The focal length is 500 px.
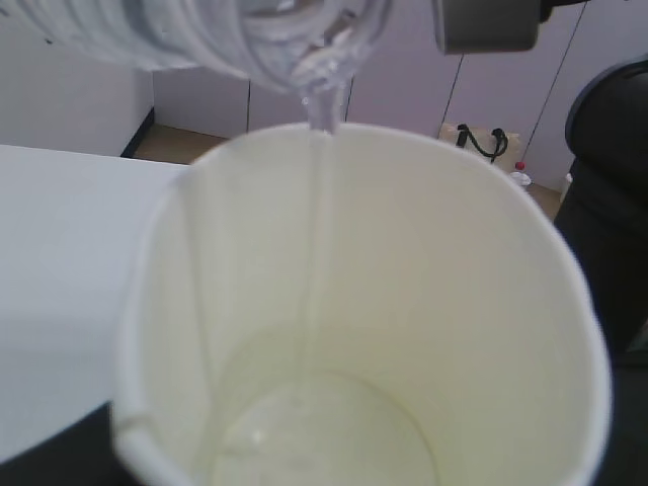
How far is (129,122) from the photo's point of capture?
1.755 metres

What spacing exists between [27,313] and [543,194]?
2.269 metres

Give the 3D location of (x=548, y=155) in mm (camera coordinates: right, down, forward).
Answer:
(981, -311, 2197)

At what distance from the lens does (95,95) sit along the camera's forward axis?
145.2 centimetres

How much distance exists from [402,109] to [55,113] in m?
1.319

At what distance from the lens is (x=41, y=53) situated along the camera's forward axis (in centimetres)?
111.4

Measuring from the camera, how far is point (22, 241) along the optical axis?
36.2 cm

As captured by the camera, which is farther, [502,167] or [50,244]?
[502,167]

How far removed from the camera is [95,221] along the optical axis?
0.394 meters

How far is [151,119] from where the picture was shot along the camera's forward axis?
202.3 centimetres

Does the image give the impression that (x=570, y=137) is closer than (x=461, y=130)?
Yes

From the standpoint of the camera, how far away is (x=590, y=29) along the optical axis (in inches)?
74.92

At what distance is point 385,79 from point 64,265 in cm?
181.9

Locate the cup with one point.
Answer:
(405, 305)

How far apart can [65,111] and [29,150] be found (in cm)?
91.2

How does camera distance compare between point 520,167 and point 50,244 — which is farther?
point 520,167

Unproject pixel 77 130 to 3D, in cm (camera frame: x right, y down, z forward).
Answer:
(-66.4, -25.9, 135.1)

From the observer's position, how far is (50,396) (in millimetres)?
265
